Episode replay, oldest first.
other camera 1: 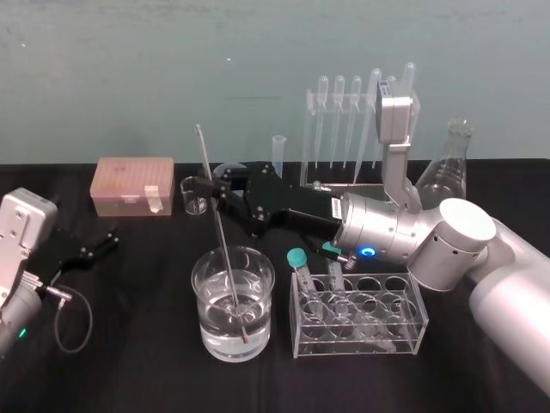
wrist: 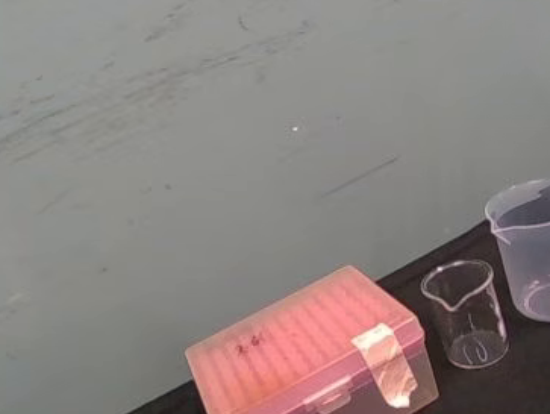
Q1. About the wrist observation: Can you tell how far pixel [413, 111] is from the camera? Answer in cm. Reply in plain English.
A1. The camera is 70.0 cm from pixel [413, 111].

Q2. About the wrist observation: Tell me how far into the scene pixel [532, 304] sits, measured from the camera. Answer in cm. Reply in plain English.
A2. Around 34.3 cm.

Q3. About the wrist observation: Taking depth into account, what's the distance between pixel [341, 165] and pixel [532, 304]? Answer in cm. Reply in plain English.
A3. About 37.0 cm apart.

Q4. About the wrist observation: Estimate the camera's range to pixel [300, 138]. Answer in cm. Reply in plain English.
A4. 66.9 cm.

